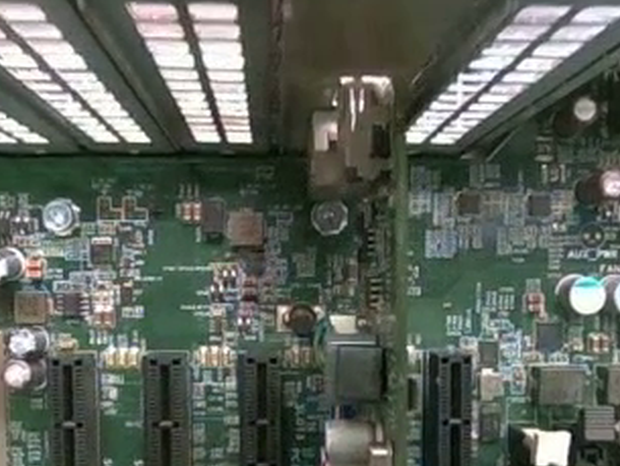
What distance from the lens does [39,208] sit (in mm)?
176

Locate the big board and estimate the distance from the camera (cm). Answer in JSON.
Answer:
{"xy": [157, 247], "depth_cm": 17.6}

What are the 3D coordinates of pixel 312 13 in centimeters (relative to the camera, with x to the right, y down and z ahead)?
(0.0, -2.3, 8.8)

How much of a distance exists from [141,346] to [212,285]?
21 millimetres

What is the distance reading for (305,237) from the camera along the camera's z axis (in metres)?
0.178

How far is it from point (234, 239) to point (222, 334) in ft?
0.069

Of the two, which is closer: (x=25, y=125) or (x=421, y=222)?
(x=25, y=125)

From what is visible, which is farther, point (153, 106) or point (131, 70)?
point (153, 106)

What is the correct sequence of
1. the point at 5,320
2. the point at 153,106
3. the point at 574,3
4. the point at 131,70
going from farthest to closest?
1. the point at 5,320
2. the point at 153,106
3. the point at 131,70
4. the point at 574,3

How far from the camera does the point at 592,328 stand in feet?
0.589

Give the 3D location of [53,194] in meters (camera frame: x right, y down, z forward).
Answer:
(-0.056, -0.008, 0.176)

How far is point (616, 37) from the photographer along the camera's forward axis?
3.84 inches

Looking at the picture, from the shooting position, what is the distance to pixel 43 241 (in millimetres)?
175

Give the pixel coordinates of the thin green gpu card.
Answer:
(348,387)

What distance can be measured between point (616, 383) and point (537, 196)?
4.5cm

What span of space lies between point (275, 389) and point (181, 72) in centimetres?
8.0

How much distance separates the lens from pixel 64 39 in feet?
0.314

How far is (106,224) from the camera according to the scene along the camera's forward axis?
176 millimetres

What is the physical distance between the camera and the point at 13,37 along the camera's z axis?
0.311 ft
